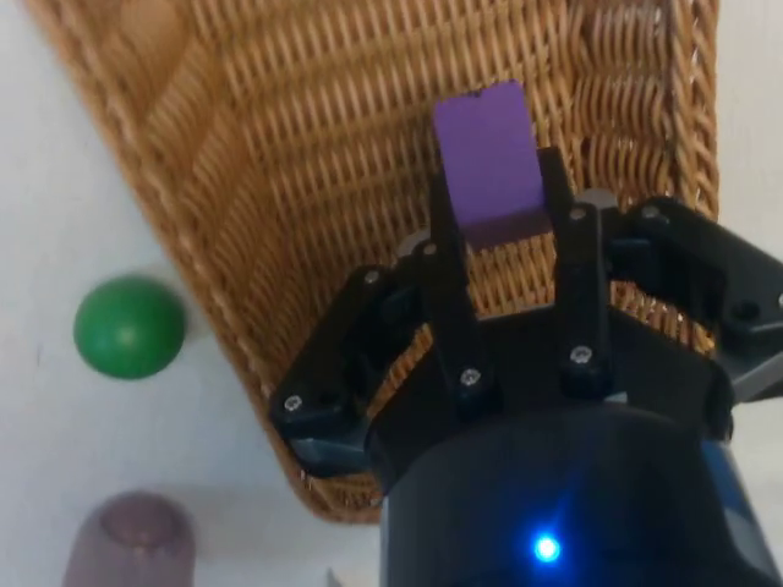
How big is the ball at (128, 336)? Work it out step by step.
Actual span ≈ 4.5 cm
Opposite edges: (120, 377), (140, 276)
Span in pixels = √((140 − 120)² + (377 − 276)²) = 103 px
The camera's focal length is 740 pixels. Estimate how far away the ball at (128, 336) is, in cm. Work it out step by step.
Distance = focal length × actual span / span in pixels = 740 × 4.5 / 103 = 32.3 cm
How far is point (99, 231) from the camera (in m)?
0.32
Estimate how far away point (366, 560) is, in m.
0.47
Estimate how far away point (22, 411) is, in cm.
37.2
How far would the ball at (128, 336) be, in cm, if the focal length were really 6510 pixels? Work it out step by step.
Distance = focal length × actual span / span in pixels = 6510 × 4.5 / 103 = 284.4 cm
